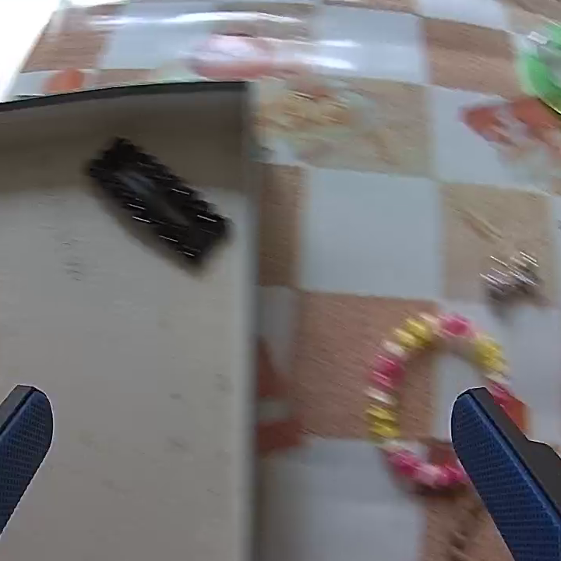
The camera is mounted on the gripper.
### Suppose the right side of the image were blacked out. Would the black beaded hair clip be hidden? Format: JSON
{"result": "no"}

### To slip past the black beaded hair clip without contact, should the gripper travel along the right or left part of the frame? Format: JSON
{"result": "right"}

